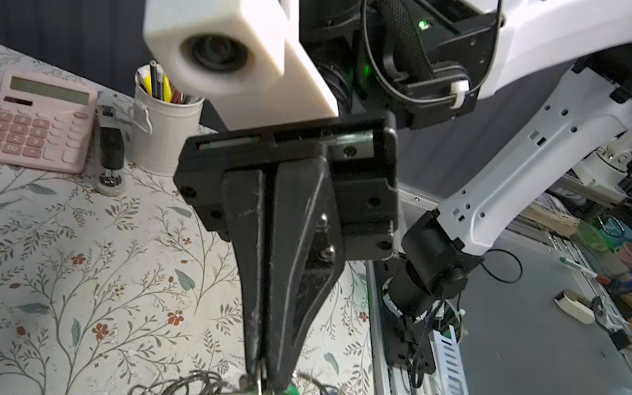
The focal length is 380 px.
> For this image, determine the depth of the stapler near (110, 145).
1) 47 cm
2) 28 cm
1
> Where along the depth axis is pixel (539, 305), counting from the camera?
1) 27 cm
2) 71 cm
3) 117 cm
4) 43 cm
2
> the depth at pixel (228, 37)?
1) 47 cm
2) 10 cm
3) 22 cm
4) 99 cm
2
